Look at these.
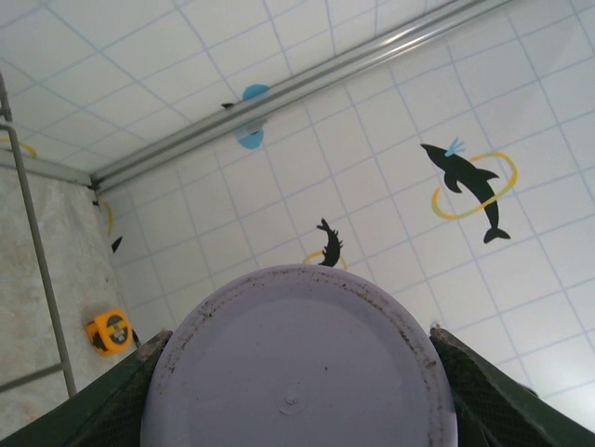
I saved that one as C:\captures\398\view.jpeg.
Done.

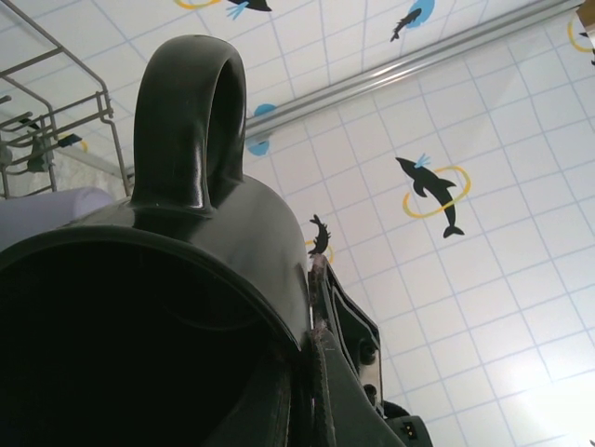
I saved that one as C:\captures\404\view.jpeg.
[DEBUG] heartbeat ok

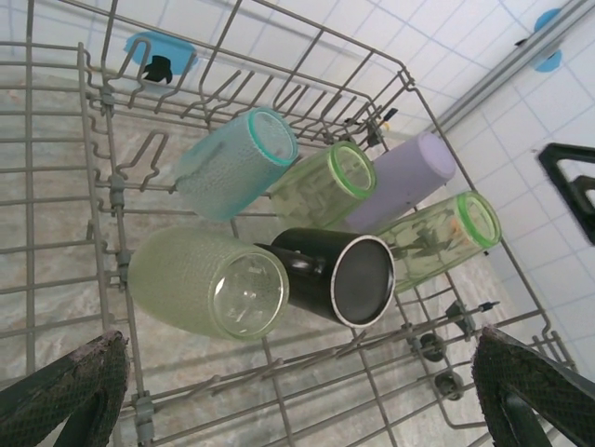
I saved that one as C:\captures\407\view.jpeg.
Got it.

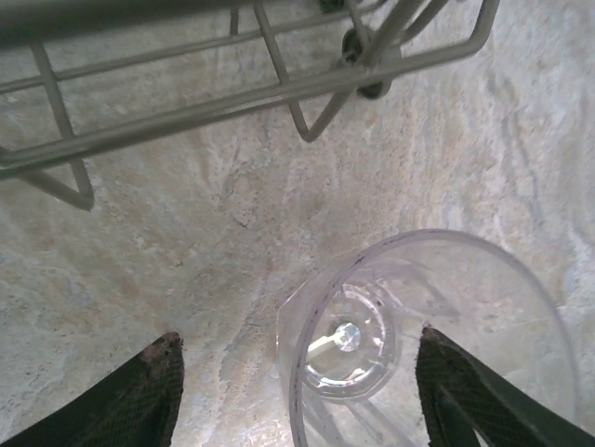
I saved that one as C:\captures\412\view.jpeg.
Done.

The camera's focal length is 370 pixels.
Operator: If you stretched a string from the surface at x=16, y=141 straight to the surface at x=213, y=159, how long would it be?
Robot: approx. 86 mm
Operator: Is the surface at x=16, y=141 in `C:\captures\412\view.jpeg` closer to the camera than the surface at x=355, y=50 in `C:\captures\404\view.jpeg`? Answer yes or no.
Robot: yes
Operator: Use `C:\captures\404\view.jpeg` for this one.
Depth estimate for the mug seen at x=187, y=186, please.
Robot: approx. 87 mm
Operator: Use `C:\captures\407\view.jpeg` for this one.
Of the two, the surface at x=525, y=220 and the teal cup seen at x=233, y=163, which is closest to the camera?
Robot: the teal cup seen at x=233, y=163
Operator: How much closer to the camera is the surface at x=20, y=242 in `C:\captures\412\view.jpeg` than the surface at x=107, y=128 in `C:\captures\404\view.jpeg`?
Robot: 450 mm
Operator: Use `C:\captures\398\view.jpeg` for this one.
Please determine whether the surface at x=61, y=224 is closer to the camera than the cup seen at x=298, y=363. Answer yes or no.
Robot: no
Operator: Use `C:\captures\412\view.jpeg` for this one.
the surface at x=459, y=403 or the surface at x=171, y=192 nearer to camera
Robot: the surface at x=459, y=403
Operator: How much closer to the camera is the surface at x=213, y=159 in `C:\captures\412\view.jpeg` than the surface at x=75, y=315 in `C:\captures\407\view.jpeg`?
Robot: 107 mm
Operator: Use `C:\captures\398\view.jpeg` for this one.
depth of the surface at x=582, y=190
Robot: approx. 528 mm
